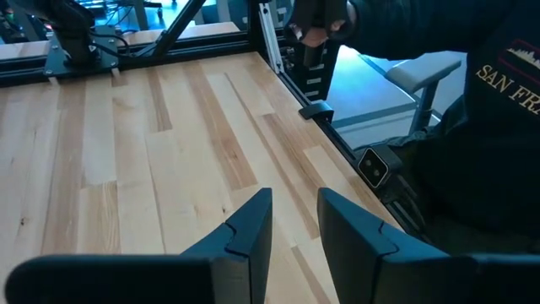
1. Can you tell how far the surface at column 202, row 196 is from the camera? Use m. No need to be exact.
0.37 meters
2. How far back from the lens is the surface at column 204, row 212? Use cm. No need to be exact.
35 centimeters
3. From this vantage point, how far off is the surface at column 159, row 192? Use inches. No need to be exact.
15 inches
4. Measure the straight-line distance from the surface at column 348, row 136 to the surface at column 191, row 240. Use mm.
1483 millimeters
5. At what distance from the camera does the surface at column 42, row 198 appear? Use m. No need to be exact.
0.36 meters
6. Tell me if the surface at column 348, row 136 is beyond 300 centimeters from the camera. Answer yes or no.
No
